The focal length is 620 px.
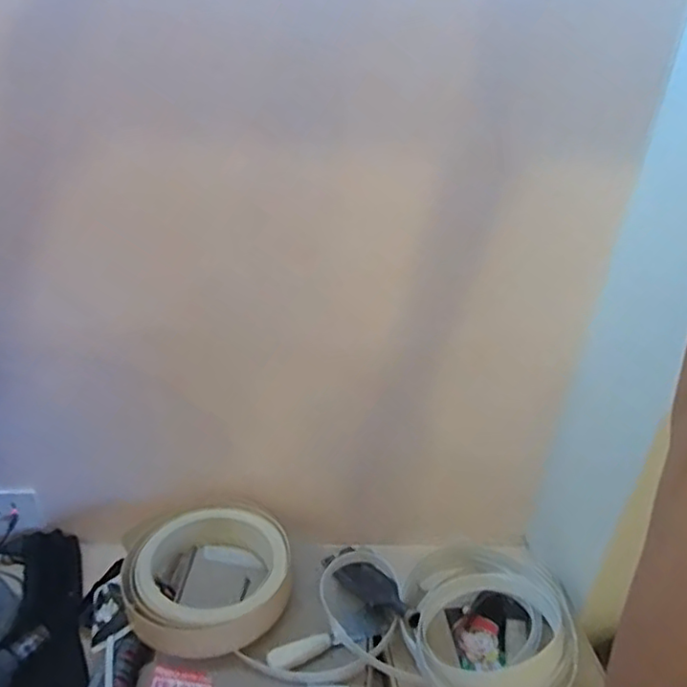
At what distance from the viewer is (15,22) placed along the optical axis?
604 mm

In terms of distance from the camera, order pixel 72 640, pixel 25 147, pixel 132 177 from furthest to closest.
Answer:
pixel 72 640
pixel 132 177
pixel 25 147

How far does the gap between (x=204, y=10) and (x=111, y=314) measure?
15.67 inches

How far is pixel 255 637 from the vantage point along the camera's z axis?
78.1 centimetres

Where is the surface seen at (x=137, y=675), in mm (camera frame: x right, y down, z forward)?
(-259, 417, 781)

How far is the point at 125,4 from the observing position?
0.63 meters

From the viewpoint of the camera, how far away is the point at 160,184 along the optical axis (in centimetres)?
75.7

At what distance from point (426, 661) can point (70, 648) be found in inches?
18.65

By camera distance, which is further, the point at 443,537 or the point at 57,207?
the point at 443,537

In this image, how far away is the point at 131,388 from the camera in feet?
2.97

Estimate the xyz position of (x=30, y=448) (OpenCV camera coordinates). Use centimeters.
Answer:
(-44.4, 14.8, 87.9)

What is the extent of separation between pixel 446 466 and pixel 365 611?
0.779 ft

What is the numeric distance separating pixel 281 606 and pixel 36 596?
13.96 inches

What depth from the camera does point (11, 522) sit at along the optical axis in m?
0.91

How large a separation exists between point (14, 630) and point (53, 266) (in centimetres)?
47.8

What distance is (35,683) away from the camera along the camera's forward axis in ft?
2.56

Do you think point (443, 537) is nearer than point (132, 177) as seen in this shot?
No

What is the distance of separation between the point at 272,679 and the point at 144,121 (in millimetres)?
672

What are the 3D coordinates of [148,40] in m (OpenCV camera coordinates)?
(-0.208, -0.324, 0.664)

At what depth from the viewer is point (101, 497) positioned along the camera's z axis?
94.6 centimetres

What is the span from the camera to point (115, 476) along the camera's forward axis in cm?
94.4

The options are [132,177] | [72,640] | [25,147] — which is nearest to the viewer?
[25,147]

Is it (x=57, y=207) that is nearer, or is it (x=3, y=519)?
(x=57, y=207)
